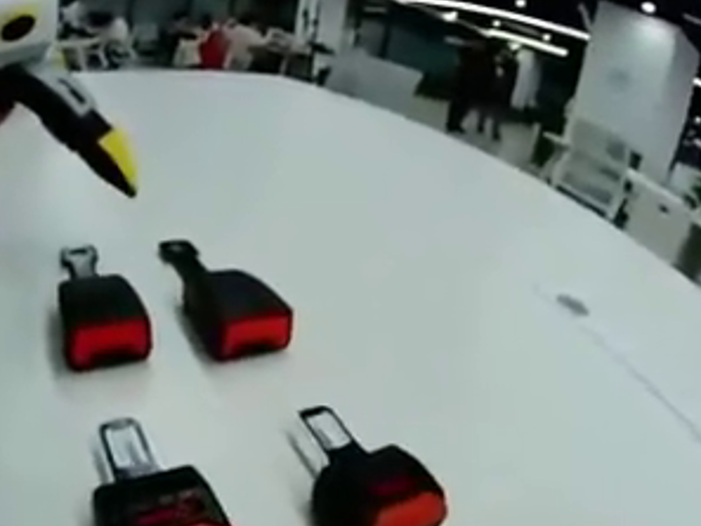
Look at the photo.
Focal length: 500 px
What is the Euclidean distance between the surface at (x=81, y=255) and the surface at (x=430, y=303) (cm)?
28.8 cm
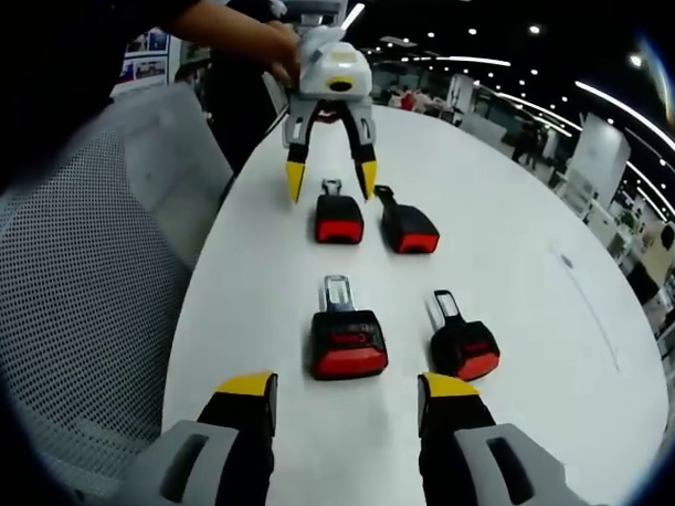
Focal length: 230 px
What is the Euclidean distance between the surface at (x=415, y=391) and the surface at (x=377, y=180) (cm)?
33.6 cm
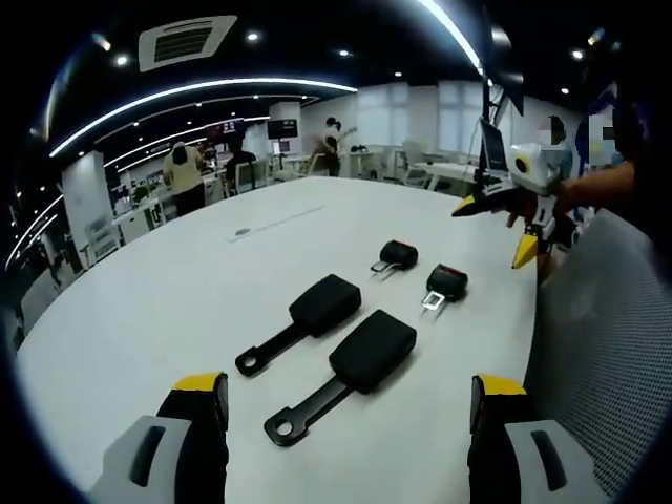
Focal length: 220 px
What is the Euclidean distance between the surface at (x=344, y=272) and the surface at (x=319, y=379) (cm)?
17.9 cm
